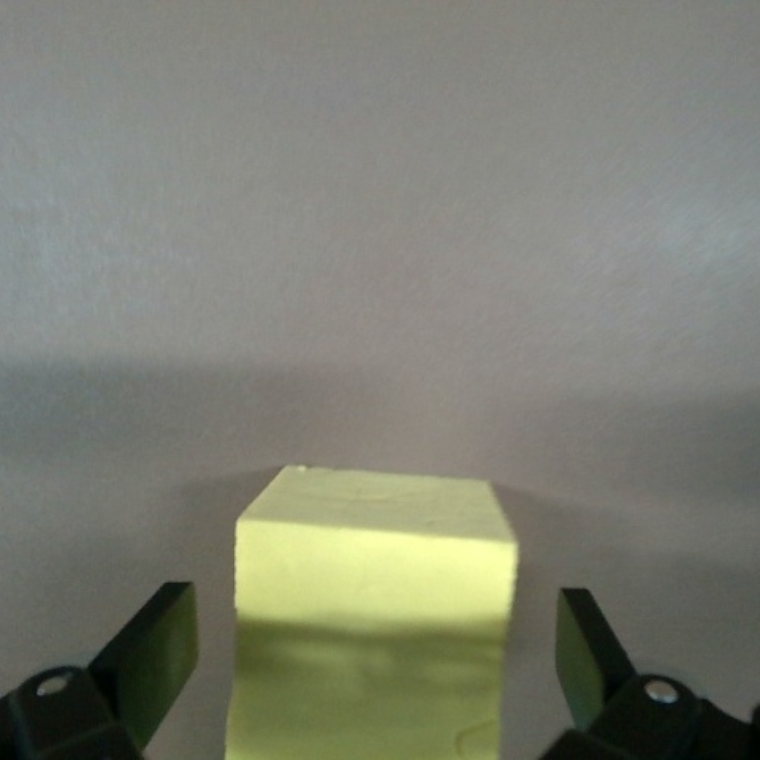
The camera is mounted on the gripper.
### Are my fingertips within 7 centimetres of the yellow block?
Yes.

